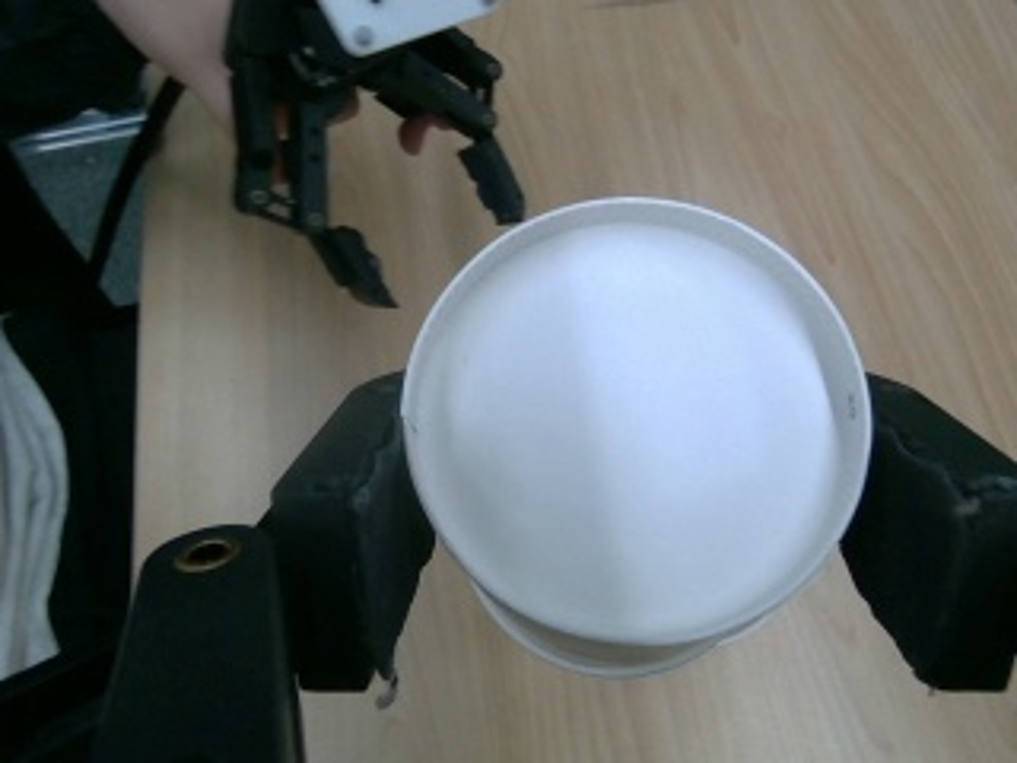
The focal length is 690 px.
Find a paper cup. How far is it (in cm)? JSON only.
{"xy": [640, 408], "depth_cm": 8.5}
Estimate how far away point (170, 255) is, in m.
0.423
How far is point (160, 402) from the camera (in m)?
0.390
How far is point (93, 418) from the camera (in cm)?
41.4
